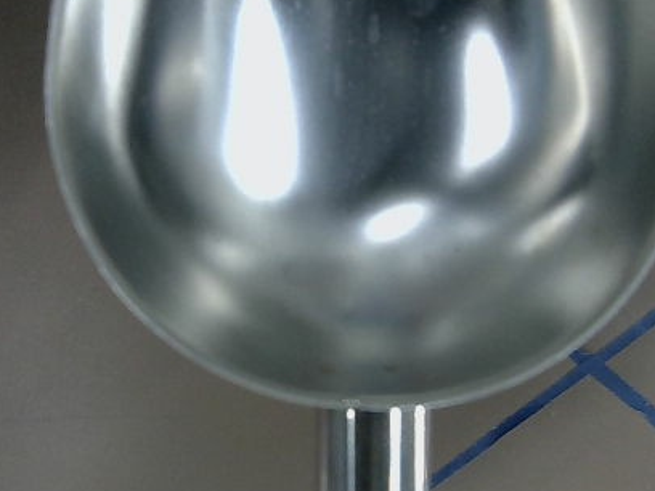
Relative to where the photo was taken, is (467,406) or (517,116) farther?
(467,406)

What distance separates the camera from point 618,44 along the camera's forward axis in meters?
0.127

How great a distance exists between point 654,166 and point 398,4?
0.167ft

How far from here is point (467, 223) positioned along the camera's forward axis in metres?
0.123

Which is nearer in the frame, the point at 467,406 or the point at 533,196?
the point at 533,196

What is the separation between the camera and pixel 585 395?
0.420 m

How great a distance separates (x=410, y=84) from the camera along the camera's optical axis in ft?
0.402

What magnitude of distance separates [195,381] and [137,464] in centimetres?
6.9

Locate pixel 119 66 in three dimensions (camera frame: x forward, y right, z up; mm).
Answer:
(123, -35, 30)

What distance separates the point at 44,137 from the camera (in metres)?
0.294

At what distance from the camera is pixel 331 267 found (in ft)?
0.389

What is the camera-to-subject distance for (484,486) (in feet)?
1.483

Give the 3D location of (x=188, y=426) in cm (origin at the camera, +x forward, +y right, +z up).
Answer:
(39.1, -7.4, -9.6)

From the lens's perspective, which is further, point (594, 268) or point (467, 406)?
point (467, 406)

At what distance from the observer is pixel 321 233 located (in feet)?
0.392

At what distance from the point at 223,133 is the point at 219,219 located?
0.014 meters

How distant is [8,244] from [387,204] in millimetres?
245

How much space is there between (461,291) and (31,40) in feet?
0.719

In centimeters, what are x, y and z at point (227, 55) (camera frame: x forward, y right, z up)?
(12.1, -1.6, 3.1)

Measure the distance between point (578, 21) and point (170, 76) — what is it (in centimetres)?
6.8

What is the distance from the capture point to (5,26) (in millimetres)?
270
